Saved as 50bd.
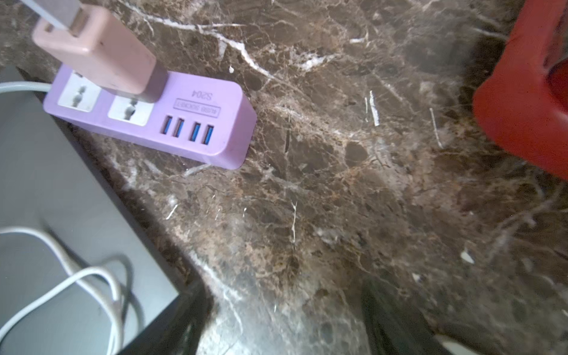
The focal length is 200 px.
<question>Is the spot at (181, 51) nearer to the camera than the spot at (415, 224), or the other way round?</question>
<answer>the spot at (415, 224)</answer>
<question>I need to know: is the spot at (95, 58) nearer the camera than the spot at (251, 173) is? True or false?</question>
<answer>true</answer>
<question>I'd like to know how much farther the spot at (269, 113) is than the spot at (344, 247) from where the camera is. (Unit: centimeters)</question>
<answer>approx. 2.7 cm</answer>
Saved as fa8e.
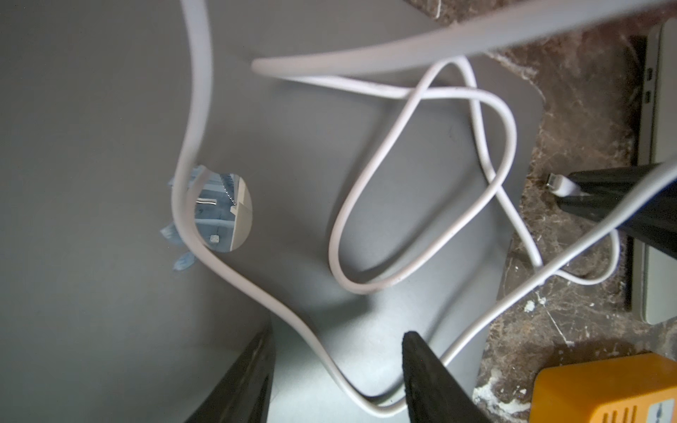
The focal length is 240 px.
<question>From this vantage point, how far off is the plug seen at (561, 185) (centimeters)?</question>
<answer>approx. 15.5 cm</answer>
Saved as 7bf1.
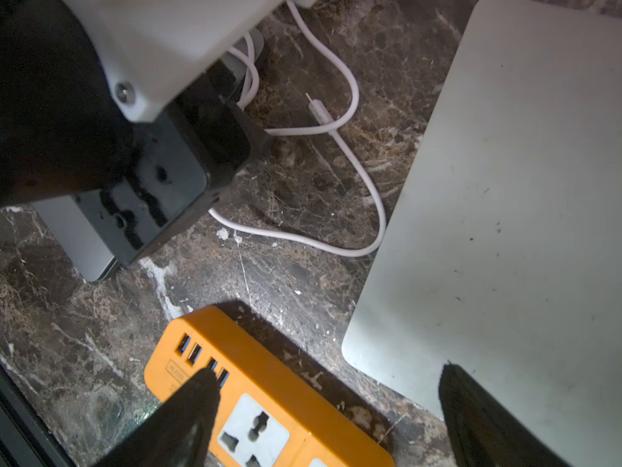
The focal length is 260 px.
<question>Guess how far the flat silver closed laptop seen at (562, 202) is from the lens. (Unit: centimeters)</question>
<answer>approx. 12.3 cm</answer>
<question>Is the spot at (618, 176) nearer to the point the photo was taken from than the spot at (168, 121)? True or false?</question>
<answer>false</answer>
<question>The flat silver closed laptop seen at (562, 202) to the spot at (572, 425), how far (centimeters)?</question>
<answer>approx. 10.3 cm</answer>
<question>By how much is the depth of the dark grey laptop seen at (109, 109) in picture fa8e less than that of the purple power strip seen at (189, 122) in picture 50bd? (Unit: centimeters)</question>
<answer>5.3 cm</answer>
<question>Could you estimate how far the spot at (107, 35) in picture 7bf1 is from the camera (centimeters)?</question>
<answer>approx. 7.9 cm</answer>
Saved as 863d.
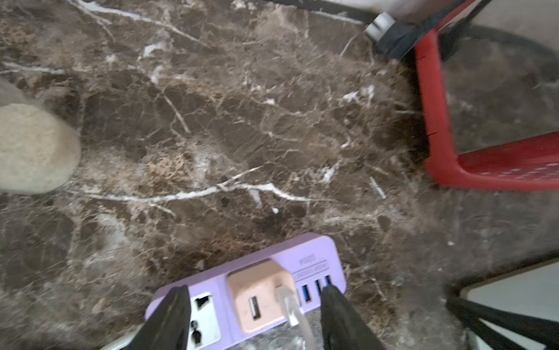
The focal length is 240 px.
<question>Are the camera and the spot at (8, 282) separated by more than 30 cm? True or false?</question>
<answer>false</answer>
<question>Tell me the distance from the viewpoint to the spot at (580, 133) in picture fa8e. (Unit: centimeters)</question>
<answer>approx. 16.5 cm</answer>
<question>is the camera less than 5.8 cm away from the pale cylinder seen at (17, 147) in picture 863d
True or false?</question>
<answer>false</answer>
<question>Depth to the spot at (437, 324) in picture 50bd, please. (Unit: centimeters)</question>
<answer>approx. 11.5 cm</answer>
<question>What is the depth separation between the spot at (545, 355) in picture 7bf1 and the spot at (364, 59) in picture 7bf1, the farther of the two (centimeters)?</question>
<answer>approx. 4.6 cm</answer>
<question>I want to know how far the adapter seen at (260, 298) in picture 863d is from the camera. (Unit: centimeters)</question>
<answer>approx. 15.2 cm</answer>
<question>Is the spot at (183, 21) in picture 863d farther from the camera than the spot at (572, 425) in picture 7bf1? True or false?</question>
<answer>true</answer>
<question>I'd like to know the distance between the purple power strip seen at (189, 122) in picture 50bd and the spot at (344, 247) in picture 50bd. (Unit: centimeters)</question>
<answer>approx. 12.6 cm</answer>
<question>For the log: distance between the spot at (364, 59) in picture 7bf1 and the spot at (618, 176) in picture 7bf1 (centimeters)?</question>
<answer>approx. 15.0 cm</answer>
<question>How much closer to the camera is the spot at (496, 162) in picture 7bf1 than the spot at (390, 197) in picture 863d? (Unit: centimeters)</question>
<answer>15.2 cm</answer>
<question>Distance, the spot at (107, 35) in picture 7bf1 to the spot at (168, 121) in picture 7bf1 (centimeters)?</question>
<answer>approx. 2.6 cm</answer>
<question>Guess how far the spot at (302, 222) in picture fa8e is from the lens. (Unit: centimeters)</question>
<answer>approx. 9.8 cm</answer>
